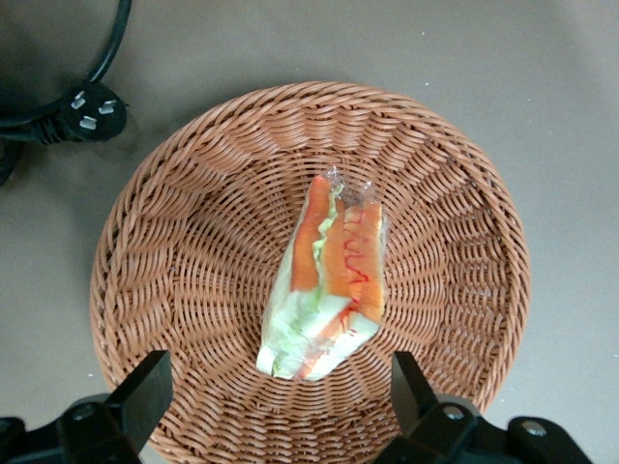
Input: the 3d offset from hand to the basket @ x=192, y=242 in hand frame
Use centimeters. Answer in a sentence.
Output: Reaching the basket means the fingers travel 7 cm to the left, 3 cm up and 11 cm forward.
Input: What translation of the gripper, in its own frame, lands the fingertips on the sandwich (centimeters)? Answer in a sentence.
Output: The displacement from the fingertips to the sandwich in the end-effector frame is 2 cm to the right, 3 cm up and 1 cm forward.
